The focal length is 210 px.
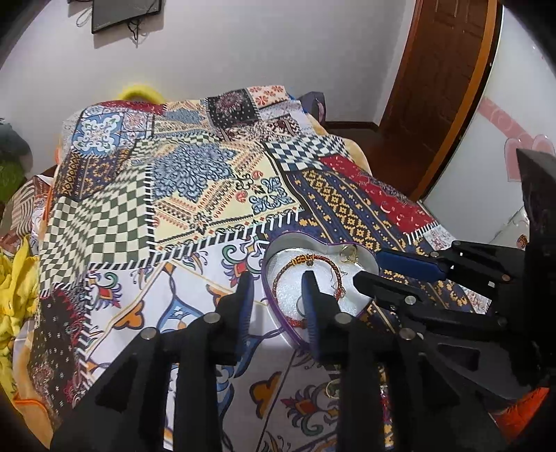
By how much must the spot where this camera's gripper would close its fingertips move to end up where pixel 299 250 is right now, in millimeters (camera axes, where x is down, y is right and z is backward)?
(-11, 18, -59)

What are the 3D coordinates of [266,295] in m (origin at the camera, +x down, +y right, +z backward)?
(0.055, -0.009, -0.159)

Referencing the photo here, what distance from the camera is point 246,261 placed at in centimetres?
20.4

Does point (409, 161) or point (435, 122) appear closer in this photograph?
point (435, 122)

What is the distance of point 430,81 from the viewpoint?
110.2 cm

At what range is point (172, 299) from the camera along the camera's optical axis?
0.167m

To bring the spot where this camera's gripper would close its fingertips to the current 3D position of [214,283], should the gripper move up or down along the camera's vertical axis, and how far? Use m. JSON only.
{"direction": "down", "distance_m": 0.020}

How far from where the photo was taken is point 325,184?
0.280 metres

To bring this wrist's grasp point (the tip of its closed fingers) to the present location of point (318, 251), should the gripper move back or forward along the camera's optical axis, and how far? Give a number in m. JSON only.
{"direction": "forward", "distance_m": 0.057}

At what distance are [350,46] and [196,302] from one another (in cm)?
181.7

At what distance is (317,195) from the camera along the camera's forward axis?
26.0 cm

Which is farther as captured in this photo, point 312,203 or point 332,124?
point 332,124

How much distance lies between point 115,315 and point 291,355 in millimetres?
152

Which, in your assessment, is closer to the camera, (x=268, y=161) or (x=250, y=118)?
(x=268, y=161)

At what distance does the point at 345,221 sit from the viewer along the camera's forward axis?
0.237m

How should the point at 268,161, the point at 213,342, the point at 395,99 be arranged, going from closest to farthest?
the point at 213,342
the point at 268,161
the point at 395,99

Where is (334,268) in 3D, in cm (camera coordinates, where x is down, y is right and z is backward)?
(3.7, 4.6, -16.9)

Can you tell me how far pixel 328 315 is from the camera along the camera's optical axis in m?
0.083

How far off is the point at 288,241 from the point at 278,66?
140.3 cm

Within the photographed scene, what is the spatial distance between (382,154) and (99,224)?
75.79 inches

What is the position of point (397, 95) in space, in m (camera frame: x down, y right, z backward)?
(-1.178, 1.085, -1.476)

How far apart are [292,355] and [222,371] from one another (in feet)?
0.189

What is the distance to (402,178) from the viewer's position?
146.4 centimetres

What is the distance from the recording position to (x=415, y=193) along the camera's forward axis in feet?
3.532

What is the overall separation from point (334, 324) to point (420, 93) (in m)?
2.001

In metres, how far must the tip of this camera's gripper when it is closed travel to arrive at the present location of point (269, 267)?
0.045

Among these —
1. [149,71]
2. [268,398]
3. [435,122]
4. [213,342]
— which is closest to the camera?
[213,342]
